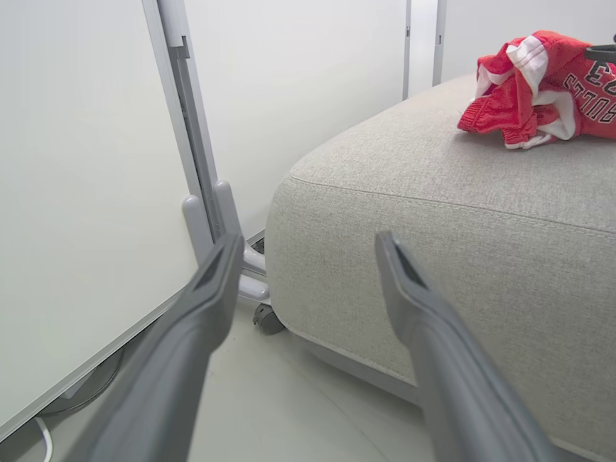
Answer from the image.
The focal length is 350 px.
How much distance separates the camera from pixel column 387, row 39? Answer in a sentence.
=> Pixel column 387, row 39 is at a depth of 1185 mm.
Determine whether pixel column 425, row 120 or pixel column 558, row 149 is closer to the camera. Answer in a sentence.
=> Weighing pixel column 425, row 120 against pixel column 558, row 149 for camera distance, the nearer is pixel column 558, row 149.
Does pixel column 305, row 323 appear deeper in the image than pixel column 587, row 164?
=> yes
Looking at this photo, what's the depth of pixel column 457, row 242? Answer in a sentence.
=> From the lens, pixel column 457, row 242 is about 308 mm away.
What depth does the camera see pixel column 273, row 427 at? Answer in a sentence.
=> The camera sees pixel column 273, row 427 at a depth of 504 mm.
